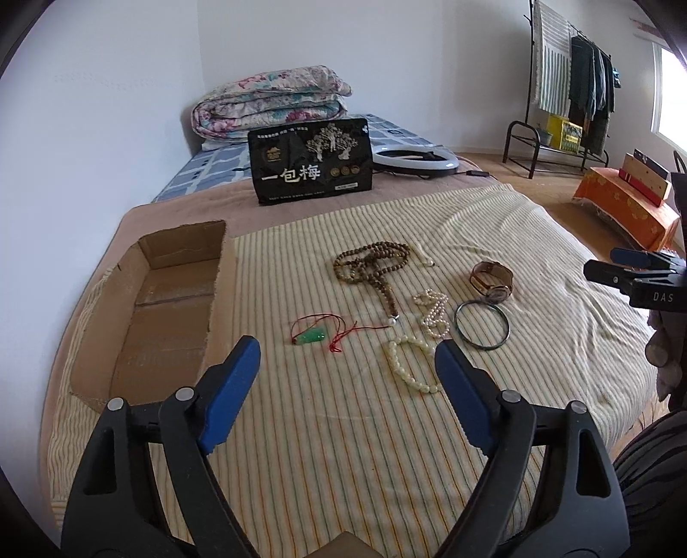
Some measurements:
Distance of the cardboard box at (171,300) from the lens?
approximately 295 millimetres
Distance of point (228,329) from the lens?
approximately 256 millimetres
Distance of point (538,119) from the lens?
approximately 1405 millimetres
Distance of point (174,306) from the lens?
approximately 288 millimetres
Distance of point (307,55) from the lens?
approximately 1191 millimetres
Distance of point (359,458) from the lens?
approximately 171 millimetres
